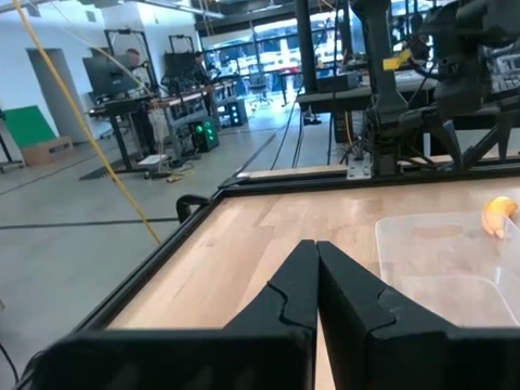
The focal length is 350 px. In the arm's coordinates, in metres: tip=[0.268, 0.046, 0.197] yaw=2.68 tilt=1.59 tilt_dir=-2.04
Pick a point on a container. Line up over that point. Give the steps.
Container: at (480, 277)
Where the gripper would land: below the image
Offset right in the image ~ 0.185 m
Offset up in the image ~ 0.254 m
Image right, in the arm's axes = (cos(yaw), sin(yaw)) = (cos(2.68), sin(2.68)) = (-0.895, 0.445)
Image up, in the arm's axes = (-sin(yaw), cos(yaw)) = (-0.445, -0.895)
Move = offset right * image right + offset up * image up = 0.185 * (-0.895, 0.445) + 0.254 * (-0.445, -0.895) = (-0.279, -0.145) m
New position = tip + move = (0.268, 0.046) + (-0.279, -0.145) = (-0.011, -0.099) m
Distance to move = sqrt((-0.279)**2 + (-0.145)**2) = 0.314 m
Already lined up (within 0.02 m)? 0.314 >= 0.02, so no
